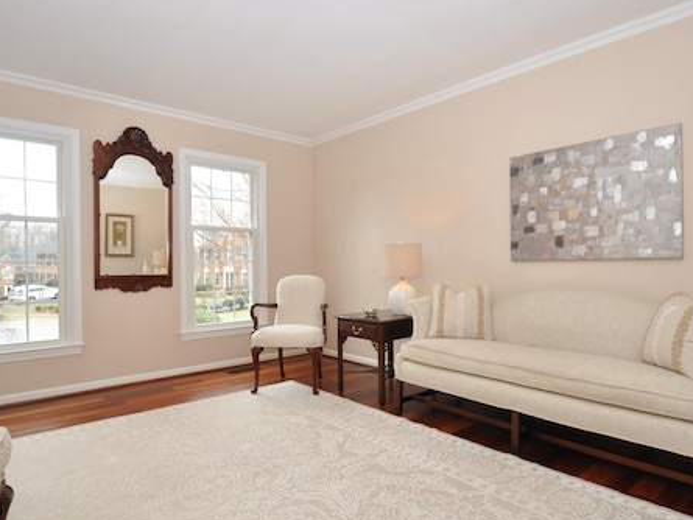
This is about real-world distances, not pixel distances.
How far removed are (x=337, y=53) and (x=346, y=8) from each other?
0.60 m

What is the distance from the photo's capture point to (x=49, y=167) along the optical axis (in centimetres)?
396

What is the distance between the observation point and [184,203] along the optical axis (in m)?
4.66

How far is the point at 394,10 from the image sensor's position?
290 centimetres

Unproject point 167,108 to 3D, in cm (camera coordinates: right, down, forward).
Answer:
(-180, -151, 451)

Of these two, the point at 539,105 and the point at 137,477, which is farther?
the point at 539,105

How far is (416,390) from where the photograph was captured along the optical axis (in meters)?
4.01

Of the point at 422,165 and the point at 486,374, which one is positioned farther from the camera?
the point at 422,165

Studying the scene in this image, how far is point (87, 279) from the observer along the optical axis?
13.3ft

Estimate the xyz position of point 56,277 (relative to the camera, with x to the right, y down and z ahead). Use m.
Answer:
(-2.61, 0.16, 3.98)

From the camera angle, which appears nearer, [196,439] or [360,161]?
[196,439]

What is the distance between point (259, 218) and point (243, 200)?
28 cm

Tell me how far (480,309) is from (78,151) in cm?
374

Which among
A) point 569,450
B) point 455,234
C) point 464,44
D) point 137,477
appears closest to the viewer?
point 137,477

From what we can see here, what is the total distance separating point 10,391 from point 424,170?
414 centimetres

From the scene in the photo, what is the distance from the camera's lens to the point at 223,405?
11.7 feet

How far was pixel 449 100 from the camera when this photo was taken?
4.23m

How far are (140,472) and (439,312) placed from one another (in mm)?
2283

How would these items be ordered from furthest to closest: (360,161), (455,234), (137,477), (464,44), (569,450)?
(360,161) → (455,234) → (464,44) → (569,450) → (137,477)

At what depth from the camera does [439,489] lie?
2.22 meters

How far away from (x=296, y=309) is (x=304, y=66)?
2202 millimetres

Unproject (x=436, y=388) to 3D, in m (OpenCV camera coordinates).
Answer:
(0.64, 0.91, 3.18)

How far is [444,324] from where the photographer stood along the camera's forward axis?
3469 mm
